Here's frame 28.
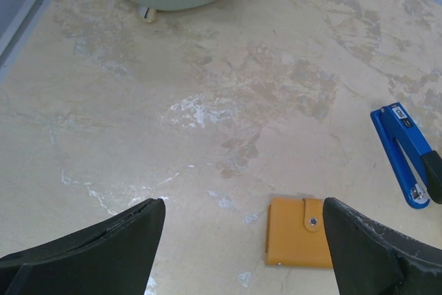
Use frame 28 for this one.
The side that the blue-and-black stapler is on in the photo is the right.
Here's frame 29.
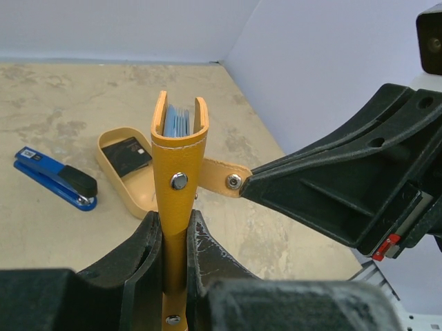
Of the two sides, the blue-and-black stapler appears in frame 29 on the left.
